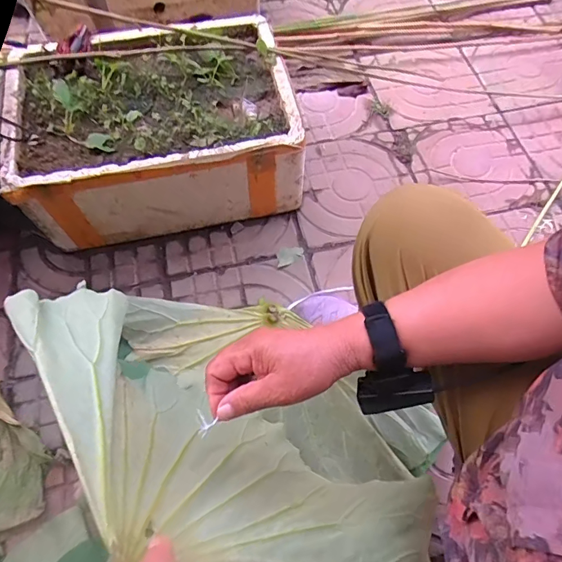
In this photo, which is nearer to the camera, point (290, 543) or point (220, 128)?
point (290, 543)

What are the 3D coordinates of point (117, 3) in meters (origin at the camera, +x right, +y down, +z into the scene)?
(-0.447, -0.761, 1.210)

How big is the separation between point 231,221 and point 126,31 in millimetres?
509

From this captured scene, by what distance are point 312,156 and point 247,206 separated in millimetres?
279

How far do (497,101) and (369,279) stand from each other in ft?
3.872

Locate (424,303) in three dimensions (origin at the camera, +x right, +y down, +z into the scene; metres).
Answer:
(0.122, 0.019, 0.359)

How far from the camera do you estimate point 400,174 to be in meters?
1.132

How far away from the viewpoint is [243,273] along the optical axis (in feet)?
3.133

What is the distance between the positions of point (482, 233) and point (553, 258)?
103 mm

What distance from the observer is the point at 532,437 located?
28.6cm

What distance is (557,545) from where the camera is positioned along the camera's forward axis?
230 millimetres

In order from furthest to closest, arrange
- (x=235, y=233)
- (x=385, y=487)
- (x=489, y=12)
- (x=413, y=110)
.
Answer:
1. (x=489, y=12)
2. (x=413, y=110)
3. (x=235, y=233)
4. (x=385, y=487)

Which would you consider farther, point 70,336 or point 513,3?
point 513,3

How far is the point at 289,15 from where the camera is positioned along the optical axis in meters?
1.581

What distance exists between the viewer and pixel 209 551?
353 millimetres

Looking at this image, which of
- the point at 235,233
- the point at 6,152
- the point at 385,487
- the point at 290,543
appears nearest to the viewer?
the point at 290,543

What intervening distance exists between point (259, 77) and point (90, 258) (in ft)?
1.842

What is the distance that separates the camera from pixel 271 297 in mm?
929

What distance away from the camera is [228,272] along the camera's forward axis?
0.959 m

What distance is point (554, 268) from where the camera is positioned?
31.9 centimetres

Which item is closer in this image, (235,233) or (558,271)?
(558,271)

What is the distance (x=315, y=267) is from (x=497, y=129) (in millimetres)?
759

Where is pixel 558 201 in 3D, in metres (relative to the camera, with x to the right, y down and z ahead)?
(0.723, -0.208, 1.094)
